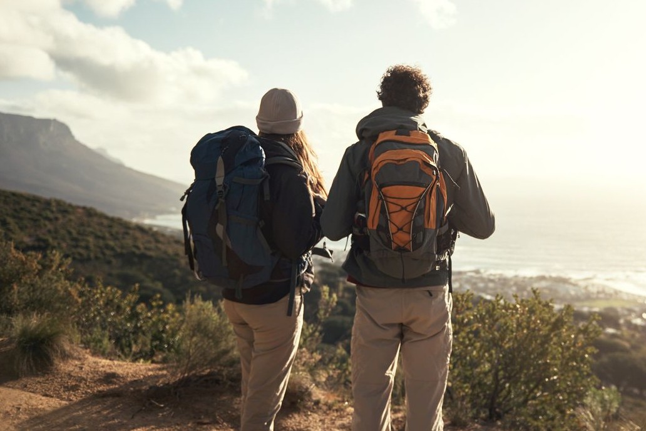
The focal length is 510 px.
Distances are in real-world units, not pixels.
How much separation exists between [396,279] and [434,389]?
512 mm

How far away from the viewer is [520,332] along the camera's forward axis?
13.9 feet

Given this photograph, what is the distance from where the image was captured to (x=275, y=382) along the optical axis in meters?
2.48

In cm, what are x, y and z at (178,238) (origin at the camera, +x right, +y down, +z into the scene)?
(-1024, 164, 3606)

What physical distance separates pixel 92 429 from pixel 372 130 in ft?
8.56

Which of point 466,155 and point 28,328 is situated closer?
point 466,155

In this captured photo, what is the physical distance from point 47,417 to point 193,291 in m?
20.0

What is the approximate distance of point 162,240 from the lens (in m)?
32.2

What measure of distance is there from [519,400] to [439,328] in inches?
98.3

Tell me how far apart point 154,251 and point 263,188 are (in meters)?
27.8

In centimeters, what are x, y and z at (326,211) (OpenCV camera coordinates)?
(2, -2, 224)

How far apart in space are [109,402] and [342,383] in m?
1.97

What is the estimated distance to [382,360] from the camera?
87.6 inches

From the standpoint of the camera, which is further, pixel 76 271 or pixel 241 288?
pixel 76 271

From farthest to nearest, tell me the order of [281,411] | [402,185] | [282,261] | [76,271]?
[76,271]
[281,411]
[282,261]
[402,185]

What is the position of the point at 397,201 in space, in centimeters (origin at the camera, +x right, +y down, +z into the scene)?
(29, -5, 202)

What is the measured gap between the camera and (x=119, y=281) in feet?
78.0

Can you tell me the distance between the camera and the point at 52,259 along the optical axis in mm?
7461

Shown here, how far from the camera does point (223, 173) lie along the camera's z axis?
2320 mm

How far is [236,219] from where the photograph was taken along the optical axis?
2.28 metres

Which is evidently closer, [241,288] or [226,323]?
[241,288]

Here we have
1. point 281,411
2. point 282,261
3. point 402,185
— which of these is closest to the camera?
point 402,185

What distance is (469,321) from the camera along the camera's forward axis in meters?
4.83
